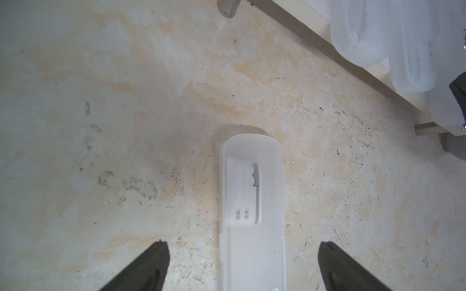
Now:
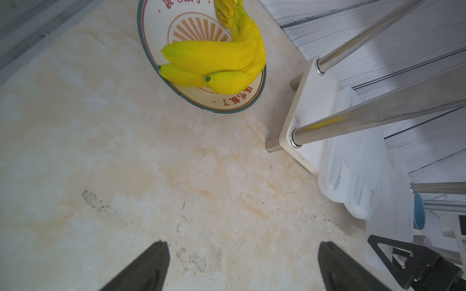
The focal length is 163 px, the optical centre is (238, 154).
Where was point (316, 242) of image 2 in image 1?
[328, 142]
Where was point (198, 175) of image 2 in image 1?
[101, 60]
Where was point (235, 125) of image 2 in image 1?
out of view
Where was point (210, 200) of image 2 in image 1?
[137, 99]
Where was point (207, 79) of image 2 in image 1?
out of view
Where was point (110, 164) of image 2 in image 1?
out of view
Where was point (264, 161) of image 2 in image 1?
[224, 33]
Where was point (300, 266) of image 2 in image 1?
[308, 174]
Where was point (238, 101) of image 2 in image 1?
out of view
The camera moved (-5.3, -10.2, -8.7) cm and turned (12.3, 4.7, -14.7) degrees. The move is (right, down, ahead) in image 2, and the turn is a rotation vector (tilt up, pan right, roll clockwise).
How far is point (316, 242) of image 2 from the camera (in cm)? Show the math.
Match in image 1: (328, 142)
Lens distortion: small, but non-square pixels can throw off triangulation
Depth by eye ≈ 33.6 cm
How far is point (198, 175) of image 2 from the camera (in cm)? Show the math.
Match in image 1: (101, 60)
Lens distortion: small, but non-square pixels can throw off triangulation
Depth by eye ≈ 23.3 cm
